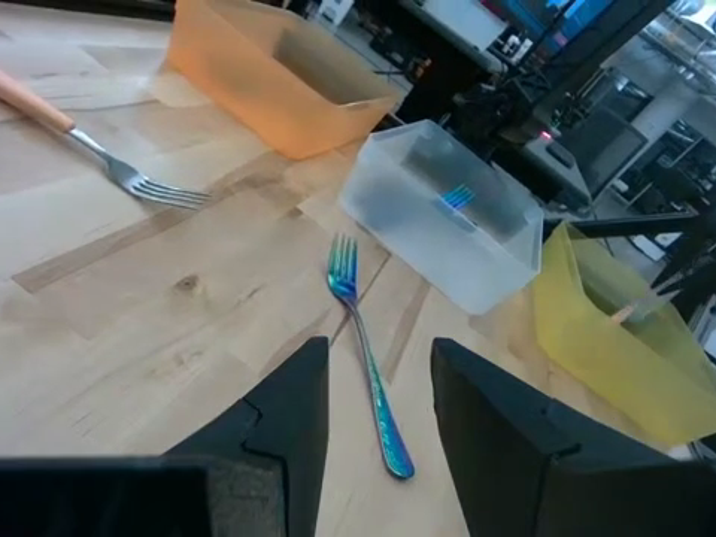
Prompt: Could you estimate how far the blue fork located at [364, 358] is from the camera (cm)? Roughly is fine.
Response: It's roughly 30 cm from the lens.

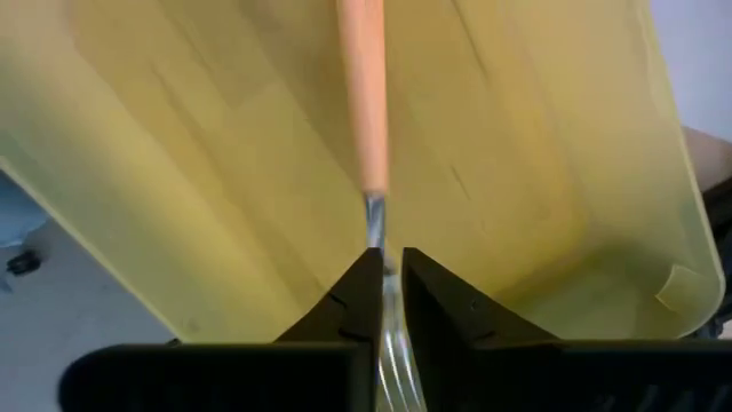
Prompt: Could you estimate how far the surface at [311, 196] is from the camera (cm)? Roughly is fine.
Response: It's roughly 18 cm from the lens.

